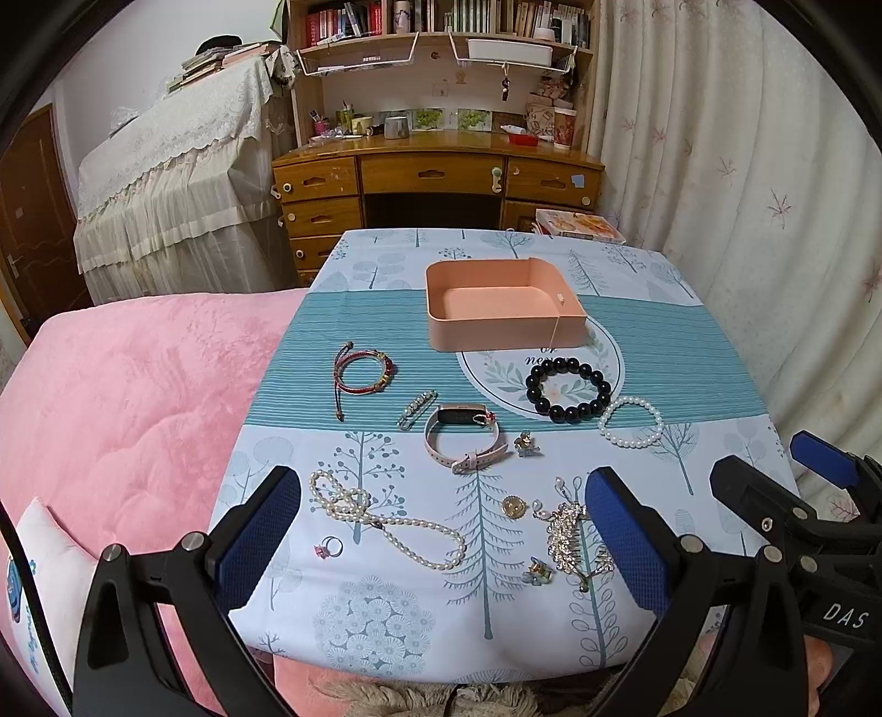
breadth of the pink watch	6.7 cm
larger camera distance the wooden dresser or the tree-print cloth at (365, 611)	the wooden dresser
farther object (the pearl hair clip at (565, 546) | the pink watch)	the pink watch
